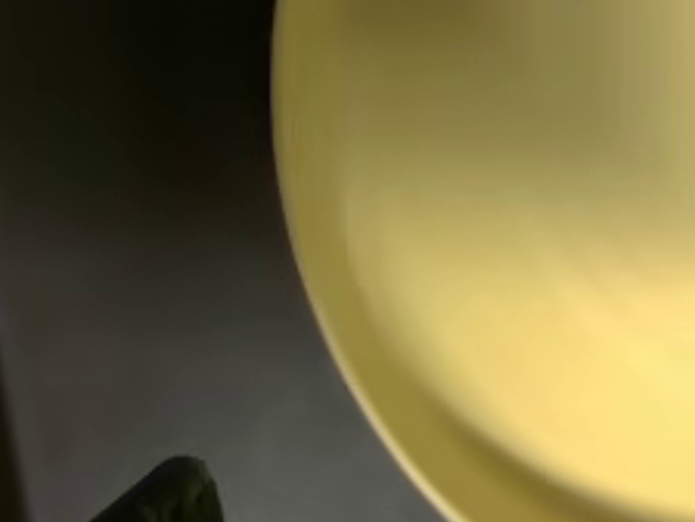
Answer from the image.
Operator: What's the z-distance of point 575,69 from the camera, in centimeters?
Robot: 16.4 cm.
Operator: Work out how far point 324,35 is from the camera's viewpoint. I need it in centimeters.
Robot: 15.8 cm.
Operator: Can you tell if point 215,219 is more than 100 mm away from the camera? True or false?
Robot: True.
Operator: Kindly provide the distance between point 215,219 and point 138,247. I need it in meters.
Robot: 0.013 m.
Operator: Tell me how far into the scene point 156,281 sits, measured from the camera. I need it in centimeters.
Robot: 16.4 cm.
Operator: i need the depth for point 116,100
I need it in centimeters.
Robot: 15.9 cm.
